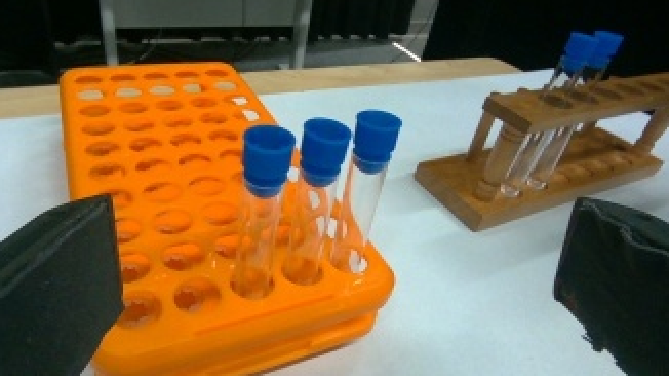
Question: How long does the blue cap at (269, 140) measure from end to end? No need to be exact.
Answer: 2 cm

Question: Depth check: which is nearer the camera, the wooden tube rack at (604, 161) or the orange rack at (159, 118)?
Answer: the orange rack

Question: Verify: width of the blue cap at (269, 140) > 4 cm? True or false?
Answer: false

